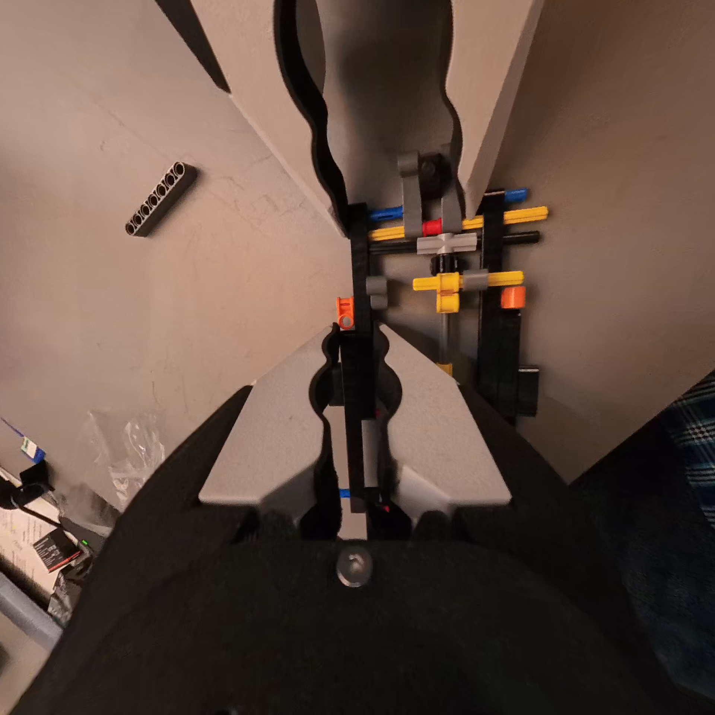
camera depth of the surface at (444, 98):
8.7 cm.
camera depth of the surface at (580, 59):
10.6 cm.
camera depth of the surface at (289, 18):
8.0 cm.
